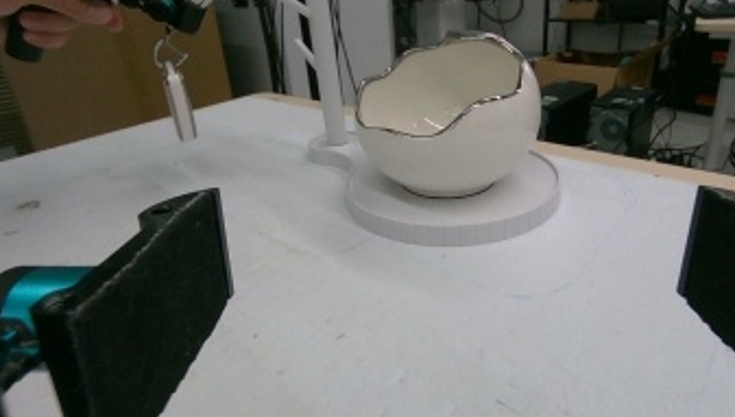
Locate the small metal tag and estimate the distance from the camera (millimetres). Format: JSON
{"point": [179, 99], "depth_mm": 405}

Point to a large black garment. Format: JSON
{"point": null}

